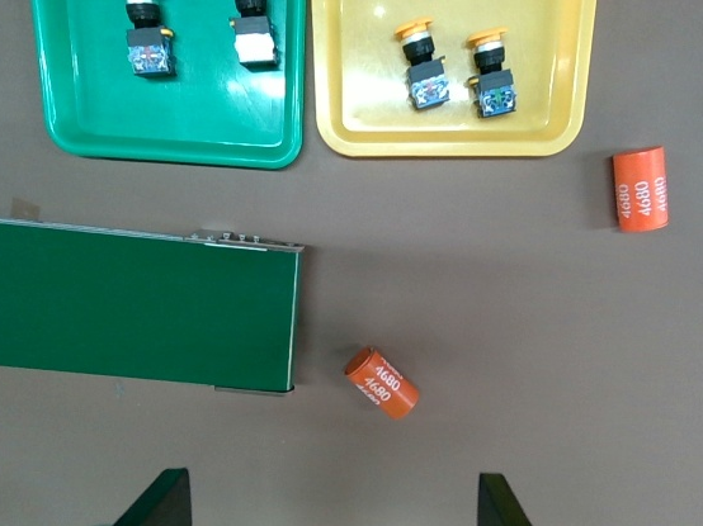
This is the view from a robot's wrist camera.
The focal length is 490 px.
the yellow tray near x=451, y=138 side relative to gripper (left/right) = right
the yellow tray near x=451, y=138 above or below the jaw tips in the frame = above
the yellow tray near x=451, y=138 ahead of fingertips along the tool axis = 36 cm
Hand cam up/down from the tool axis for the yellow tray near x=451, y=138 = up
